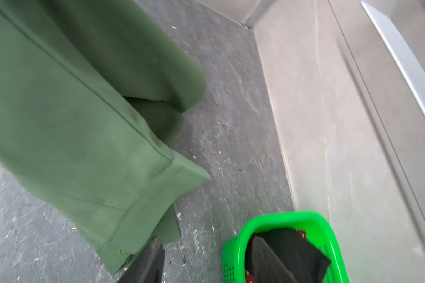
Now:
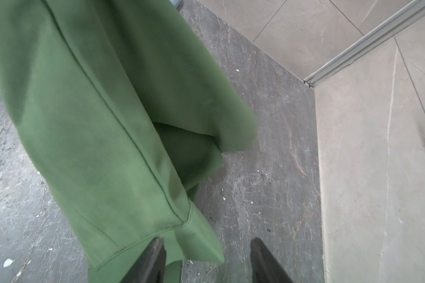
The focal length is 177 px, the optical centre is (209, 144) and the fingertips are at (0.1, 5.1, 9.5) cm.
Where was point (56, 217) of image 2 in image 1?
[29, 230]
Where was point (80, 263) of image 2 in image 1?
[73, 258]
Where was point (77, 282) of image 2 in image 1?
[77, 274]
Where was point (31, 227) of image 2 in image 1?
[5, 248]
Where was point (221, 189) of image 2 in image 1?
[189, 149]
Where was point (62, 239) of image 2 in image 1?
[45, 246]
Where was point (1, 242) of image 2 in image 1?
out of view
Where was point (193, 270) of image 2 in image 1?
[183, 224]
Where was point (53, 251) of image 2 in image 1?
[40, 259]
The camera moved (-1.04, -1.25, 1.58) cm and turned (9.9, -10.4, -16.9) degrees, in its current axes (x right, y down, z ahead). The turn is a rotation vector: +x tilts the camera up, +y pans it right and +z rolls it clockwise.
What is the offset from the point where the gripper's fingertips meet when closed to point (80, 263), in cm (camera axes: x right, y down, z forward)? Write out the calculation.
Match in image 1: (73, 258)
Lens distortion: small
Corrected for the turn = (73, 258) rotated by (-9.9, 10.4, 16.9) degrees = (78, 246)
Disparity in y = 246 - 263 = -17 px
Pixels from centre = 246 - 144 = 102 px
Depth = (focal length · move down - pixels from centre · move ahead) / disparity = (177 · (-1.25) - 102 · 1.58) / (-17) = (-221.25 - 161.16) / (-17) = -382.41 / (-17) = 22.5 cm
Right of the camera ≈ -16.5 cm
Down from the camera ≈ 14.1 cm
Offset = (right, down, depth) - fingertips = (-16.5, 14.1, 22.5) - (0.1, 5.1, 9.5) = (-16.6, 9.0, 13.0) cm
Would the fingertips close on that exact spot? no
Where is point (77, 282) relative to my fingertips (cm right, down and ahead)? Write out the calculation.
Match in image 1: (77, 274)
Lens distortion: small
Corrected for the turn = (77, 274) rotated by (-9.9, 10.4, 16.9) degrees = (74, 263)
Disparity in y = 263 - 282 = -19 px
Pixels from centre = 263 - 144 = 119 px
Depth = (focal length · move down - pixels from centre · move ahead) / disparity = (177 · (-1.25) - 119 · 1.58) / (-19) = (-221.25 - 188.02) / (-19) = -409.27 / (-19) = 21.5 cm
Right of the camera ≈ -16.1 cm
Down from the camera ≈ 15.7 cm
Offset = (right, down, depth) - fingertips = (-16.1, 15.7, 21.5) - (0.1, 5.1, 9.5) = (-16.2, 10.6, 12.0) cm
Would the fingertips close on that exact spot? no
